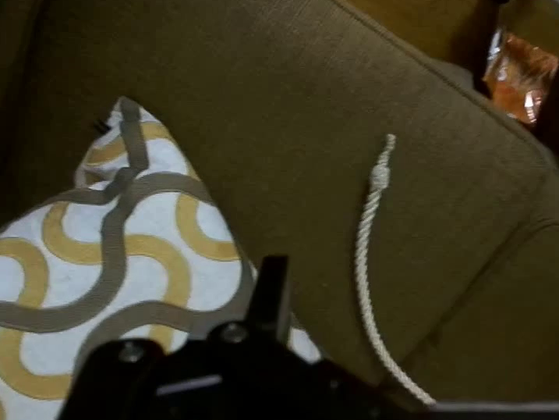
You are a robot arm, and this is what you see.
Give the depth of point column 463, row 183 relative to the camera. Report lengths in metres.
0.576 meters.
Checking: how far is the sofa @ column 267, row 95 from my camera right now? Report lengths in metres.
0.573 meters.
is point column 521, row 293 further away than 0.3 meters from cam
Yes.
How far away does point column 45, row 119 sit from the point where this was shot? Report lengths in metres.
0.657 meters.
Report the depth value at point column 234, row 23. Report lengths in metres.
0.562 meters.
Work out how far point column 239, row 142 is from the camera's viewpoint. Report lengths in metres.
0.596 meters.
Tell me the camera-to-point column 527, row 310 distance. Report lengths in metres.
0.622 meters.
